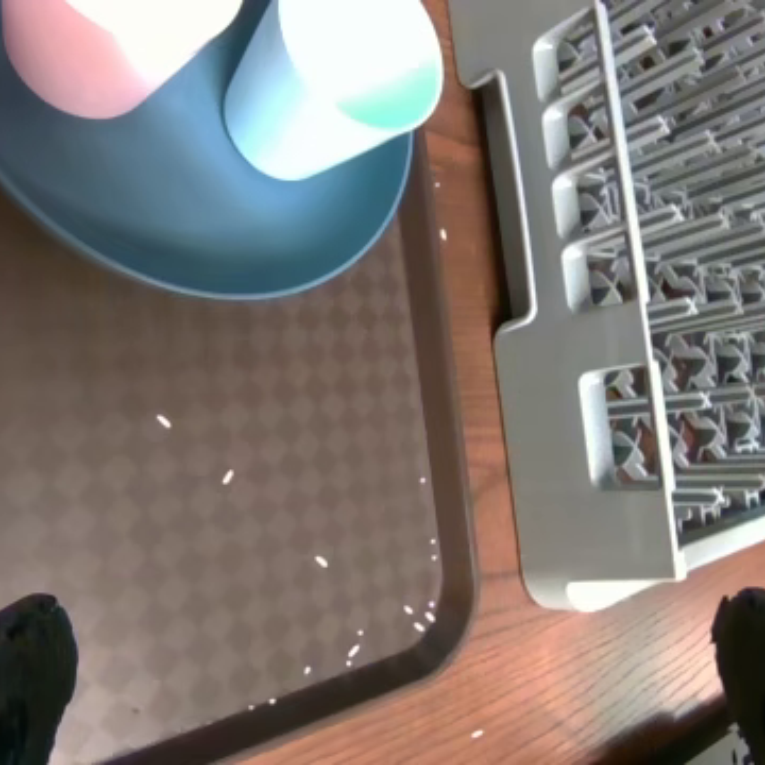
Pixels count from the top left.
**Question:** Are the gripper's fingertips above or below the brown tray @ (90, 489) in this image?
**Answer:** below

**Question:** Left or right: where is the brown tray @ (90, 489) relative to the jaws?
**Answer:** left

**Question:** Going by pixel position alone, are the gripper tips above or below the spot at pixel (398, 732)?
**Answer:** above

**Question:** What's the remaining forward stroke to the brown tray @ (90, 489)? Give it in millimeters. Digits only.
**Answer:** 156

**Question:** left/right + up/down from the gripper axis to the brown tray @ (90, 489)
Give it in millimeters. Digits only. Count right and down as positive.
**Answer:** -118, 86

